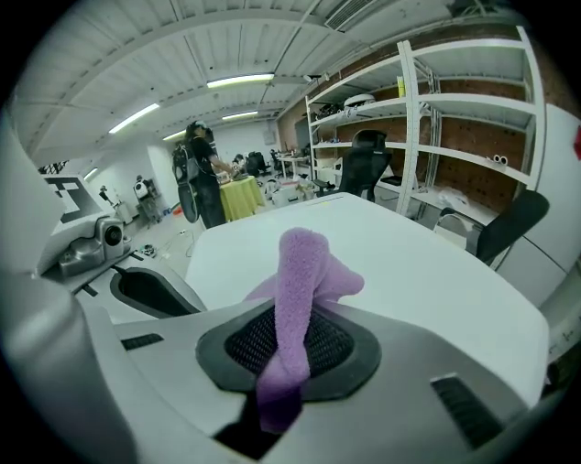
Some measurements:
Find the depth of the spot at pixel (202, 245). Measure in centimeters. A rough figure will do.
Maybe 39 cm.
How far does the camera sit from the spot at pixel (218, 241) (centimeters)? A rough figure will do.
Close to 39 cm.
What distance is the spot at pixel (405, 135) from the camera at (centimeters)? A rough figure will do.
It's roughly 125 cm from the lens.
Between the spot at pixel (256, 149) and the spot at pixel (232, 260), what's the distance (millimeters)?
5923 mm or so.
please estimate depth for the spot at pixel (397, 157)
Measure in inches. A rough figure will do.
Estimated at 57 in.
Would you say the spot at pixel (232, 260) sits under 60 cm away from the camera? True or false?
True
